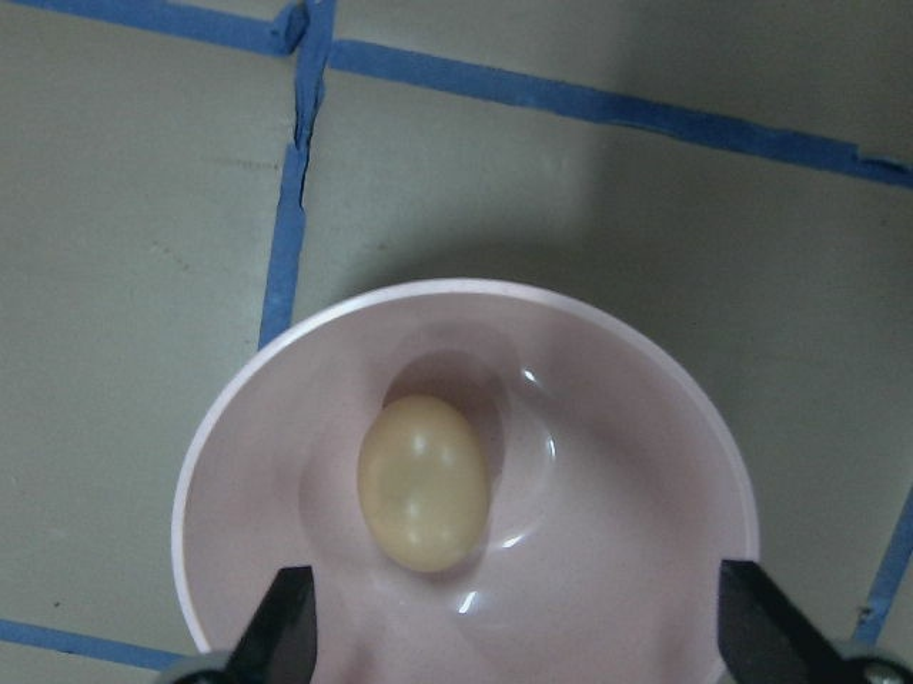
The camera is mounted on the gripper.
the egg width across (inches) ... 1.6
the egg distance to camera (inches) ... 7.9
